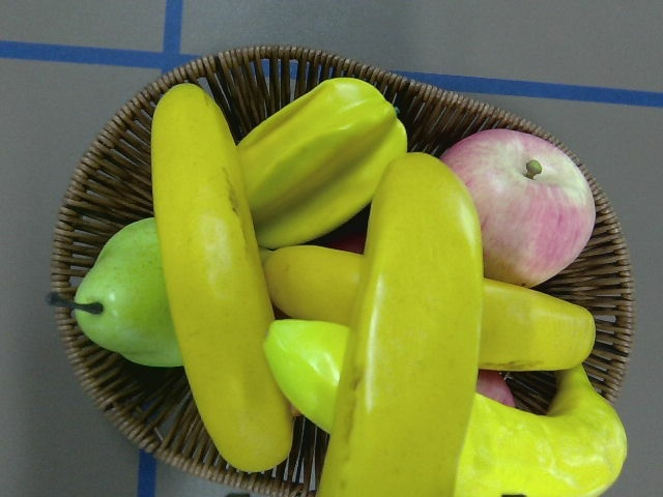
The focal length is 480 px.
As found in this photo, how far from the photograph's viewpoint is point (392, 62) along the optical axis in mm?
299

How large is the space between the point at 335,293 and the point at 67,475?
214 millimetres

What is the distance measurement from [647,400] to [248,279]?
28.4 cm

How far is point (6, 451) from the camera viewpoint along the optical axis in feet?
0.90

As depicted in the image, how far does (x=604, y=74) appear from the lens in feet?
1.02

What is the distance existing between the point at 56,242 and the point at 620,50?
359 millimetres

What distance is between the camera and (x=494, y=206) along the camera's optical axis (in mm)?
215

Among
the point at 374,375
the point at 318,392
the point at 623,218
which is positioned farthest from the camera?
the point at 623,218

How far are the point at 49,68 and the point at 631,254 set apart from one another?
0.38m

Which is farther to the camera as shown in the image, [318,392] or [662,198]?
[662,198]

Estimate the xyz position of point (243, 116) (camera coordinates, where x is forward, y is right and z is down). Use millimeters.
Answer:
(271, -50, -74)

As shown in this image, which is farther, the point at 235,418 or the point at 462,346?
the point at 235,418

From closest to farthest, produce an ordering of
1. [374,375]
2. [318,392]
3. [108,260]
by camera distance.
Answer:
[374,375]
[318,392]
[108,260]

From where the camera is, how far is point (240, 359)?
0.587ft

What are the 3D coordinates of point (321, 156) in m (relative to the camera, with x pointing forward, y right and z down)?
(0.216, -0.005, -0.041)

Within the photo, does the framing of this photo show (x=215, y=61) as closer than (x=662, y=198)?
Yes

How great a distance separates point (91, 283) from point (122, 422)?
8.6 cm

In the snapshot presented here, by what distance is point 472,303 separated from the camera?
14.7 centimetres

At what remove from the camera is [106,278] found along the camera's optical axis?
19.3cm

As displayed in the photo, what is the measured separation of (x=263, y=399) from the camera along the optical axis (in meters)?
0.18

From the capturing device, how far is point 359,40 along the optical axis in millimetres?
298

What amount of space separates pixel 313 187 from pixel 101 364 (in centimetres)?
14.2

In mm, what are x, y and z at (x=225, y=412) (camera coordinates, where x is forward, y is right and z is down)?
(184, -41, 64)
